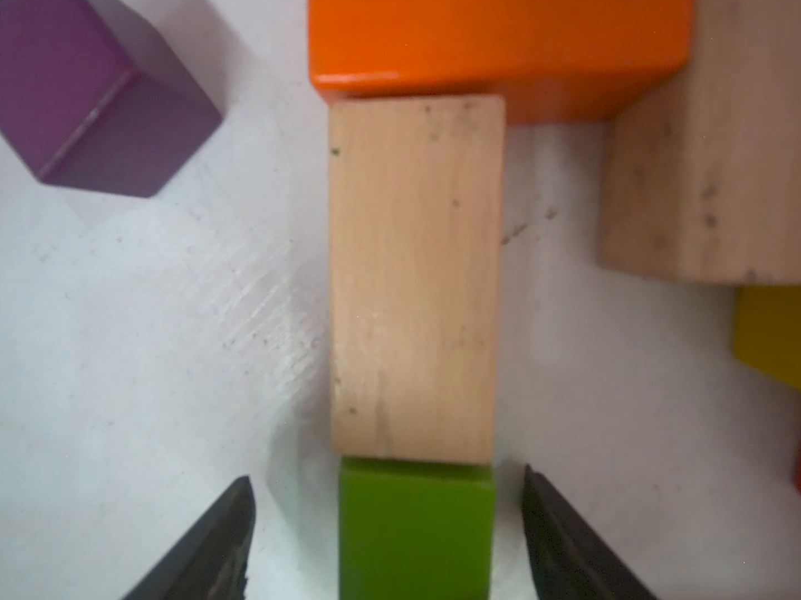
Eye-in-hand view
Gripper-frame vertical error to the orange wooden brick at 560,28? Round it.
Move 0.09 m up.
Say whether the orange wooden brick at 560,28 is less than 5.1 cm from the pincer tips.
Nope
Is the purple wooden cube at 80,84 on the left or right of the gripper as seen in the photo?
The answer is left.
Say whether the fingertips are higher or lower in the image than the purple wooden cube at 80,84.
The fingertips are lower in the image.
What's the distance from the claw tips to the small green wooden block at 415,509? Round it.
My estimate: 0.03 m.
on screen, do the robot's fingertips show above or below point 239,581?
The robot's fingertips appear above point 239,581 in the image.
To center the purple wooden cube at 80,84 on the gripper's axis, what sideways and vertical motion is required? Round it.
Move 0.06 m left and 0.09 m up.
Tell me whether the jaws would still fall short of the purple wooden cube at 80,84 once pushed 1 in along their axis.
Nope
